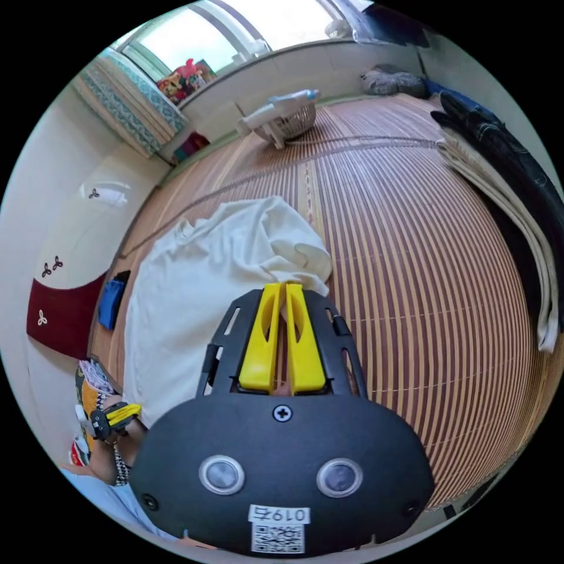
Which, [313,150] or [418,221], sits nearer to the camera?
[418,221]

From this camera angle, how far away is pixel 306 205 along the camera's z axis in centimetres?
27.9

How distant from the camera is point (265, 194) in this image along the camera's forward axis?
1.145 ft

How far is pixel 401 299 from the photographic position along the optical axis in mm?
162

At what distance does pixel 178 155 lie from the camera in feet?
3.70

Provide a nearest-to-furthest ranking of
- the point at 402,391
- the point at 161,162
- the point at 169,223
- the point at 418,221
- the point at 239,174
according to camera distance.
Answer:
the point at 402,391
the point at 418,221
the point at 239,174
the point at 169,223
the point at 161,162

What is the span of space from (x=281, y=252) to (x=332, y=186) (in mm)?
175

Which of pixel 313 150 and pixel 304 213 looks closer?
pixel 304 213

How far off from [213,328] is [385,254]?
0.28 meters

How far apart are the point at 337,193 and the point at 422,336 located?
10.17 inches

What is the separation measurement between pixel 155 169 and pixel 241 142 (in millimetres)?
1139

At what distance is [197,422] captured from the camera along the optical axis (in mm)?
38

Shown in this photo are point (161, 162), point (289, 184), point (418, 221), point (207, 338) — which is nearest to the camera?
point (418, 221)

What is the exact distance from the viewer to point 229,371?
6.1cm

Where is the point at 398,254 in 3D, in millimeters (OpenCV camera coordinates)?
(148, -41, 181)

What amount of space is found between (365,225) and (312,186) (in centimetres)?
14.9

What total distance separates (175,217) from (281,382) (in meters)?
0.71

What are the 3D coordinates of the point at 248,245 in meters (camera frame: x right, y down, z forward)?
(-0.060, -0.068, 0.268)

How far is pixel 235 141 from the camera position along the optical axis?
30.28 inches

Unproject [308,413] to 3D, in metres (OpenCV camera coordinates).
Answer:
(0.008, 0.041, 0.043)

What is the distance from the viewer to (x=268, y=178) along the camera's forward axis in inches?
15.02

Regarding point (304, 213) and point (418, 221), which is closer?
point (418, 221)

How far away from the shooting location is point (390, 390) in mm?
134
